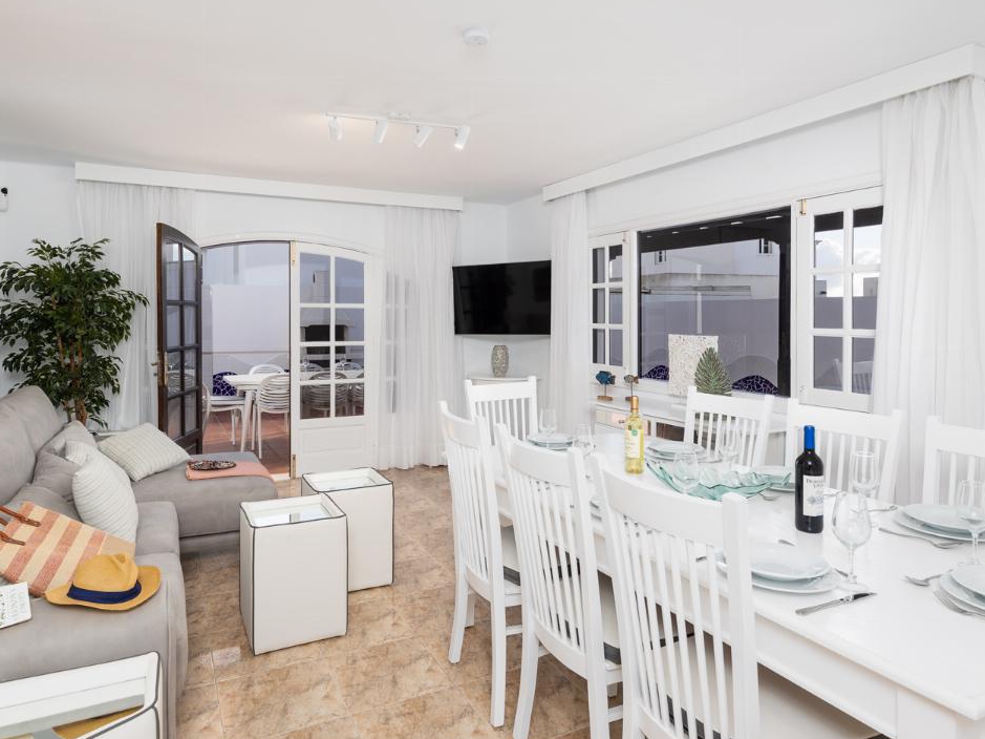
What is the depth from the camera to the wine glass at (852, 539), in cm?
148.5
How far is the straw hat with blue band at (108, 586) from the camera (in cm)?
182.7
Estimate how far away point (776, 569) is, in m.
1.500
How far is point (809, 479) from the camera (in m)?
1.854
